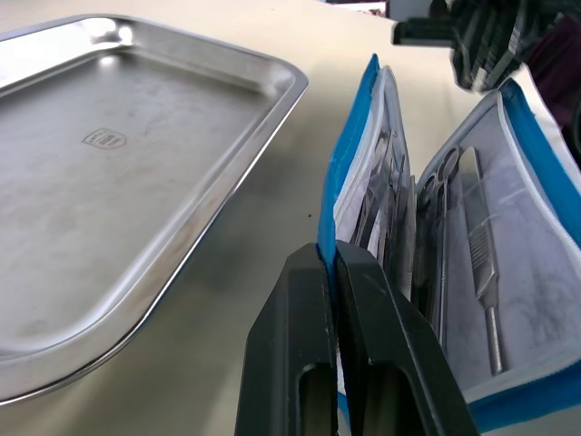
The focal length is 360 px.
Please estimate how far pixel (x=427, y=41) lies from pixel (x=90, y=335). (in m) Answer in JSON.
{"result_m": 0.240}
Looking at this photo, would you say pixel (x=245, y=270) is nearer to the camera than pixel (x=172, y=87)? Answer in JSON.
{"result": true}
Need to know if pixel (x=407, y=308) is further from the camera than pixel (x=111, y=230). Answer in JSON.
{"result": false}
dist pixel (x=245, y=270) to pixel (x=111, y=230) in m? Answer in JSON.
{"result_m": 0.071}
Pixel (x=215, y=62) is how far from the camera in m? Answer in JSON.
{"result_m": 0.326}
From where this photo was taken, how far away is pixel (x=90, y=335) in m? Answer in JSON.
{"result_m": 0.111}
